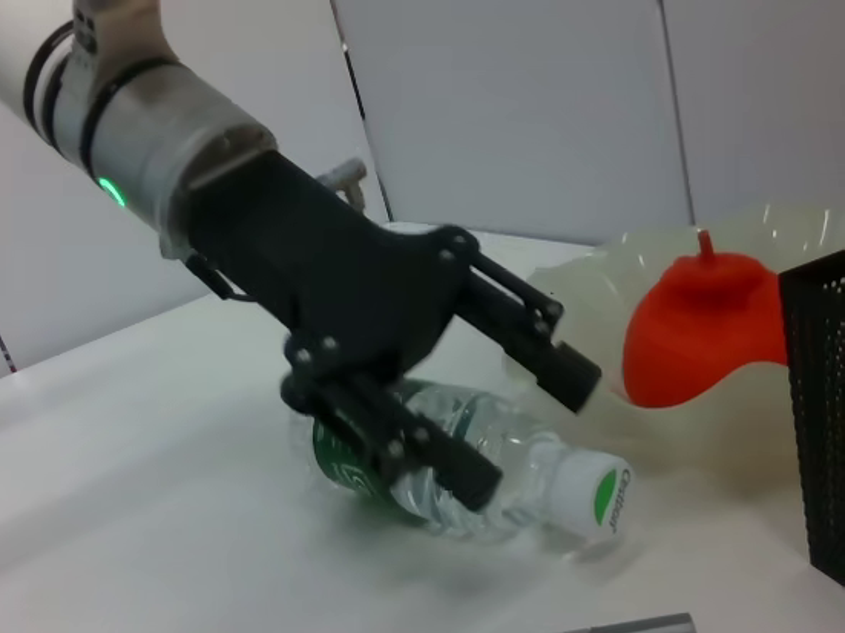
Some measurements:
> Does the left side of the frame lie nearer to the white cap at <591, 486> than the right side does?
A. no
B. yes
A
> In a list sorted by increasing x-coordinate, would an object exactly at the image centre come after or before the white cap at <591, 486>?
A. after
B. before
B
